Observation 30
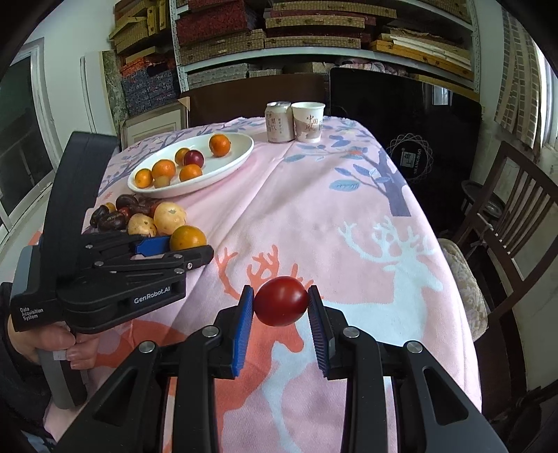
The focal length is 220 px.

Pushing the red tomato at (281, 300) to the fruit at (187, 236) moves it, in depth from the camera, farther
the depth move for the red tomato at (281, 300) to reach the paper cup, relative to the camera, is farther
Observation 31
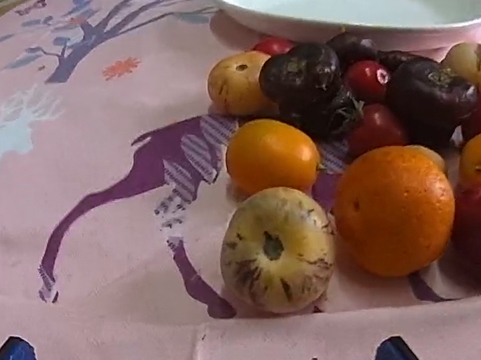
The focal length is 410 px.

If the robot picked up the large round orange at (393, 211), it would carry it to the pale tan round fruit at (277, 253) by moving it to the left in the frame.
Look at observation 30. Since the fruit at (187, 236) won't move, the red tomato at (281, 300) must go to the left in the image to meet it.
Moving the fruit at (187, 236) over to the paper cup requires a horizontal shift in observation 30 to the right.
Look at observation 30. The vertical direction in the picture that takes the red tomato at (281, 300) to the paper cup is up.
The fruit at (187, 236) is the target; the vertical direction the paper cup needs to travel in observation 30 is down.
